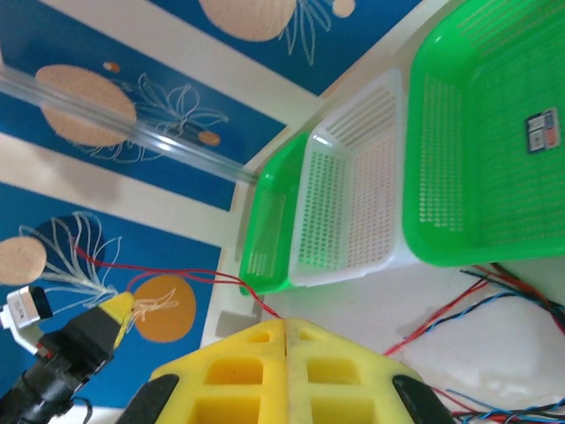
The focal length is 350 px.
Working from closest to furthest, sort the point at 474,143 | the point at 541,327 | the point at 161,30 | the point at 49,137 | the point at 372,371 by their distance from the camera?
the point at 372,371
the point at 541,327
the point at 474,143
the point at 161,30
the point at 49,137

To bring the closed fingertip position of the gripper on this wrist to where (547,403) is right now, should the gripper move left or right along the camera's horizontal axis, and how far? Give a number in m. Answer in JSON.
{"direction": "right", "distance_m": 0.260}

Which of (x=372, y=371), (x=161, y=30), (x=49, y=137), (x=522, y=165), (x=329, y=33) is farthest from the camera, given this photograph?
(x=49, y=137)

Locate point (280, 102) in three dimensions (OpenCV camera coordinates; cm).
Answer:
(-0.1, -24.2, 77.0)

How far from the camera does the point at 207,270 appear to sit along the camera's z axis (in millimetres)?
920

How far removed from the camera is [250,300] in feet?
3.183

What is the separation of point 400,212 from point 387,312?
18.6cm

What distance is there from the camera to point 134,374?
2.550 ft

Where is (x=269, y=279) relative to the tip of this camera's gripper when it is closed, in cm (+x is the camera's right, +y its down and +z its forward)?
(-2.9, 13.7, 78.5)

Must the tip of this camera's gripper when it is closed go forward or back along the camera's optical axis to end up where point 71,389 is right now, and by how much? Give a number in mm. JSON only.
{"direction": "forward", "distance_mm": 260}

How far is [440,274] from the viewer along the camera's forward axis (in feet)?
1.595

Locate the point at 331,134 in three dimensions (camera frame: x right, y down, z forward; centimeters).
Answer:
(10.8, -16.5, 74.0)

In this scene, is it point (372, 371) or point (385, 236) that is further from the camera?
point (385, 236)

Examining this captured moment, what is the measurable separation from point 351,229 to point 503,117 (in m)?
0.316

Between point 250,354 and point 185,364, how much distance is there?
0.013 meters

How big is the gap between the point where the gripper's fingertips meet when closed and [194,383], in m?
0.036

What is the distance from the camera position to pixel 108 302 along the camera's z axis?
0.406m

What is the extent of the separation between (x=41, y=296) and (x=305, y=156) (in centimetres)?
52.2

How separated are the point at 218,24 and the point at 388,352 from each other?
0.614 m

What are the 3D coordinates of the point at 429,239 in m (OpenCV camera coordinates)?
(0.184, 0.034, 0.427)

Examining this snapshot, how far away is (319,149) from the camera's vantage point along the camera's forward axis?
29.38 inches

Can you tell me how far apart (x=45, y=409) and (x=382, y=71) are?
27.79 inches

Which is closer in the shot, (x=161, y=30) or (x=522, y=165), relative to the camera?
(x=522, y=165)

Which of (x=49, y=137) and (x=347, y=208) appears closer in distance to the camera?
(x=347, y=208)

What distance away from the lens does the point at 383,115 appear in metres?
0.653

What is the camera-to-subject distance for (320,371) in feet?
0.243

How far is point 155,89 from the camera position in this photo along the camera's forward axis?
0.787m
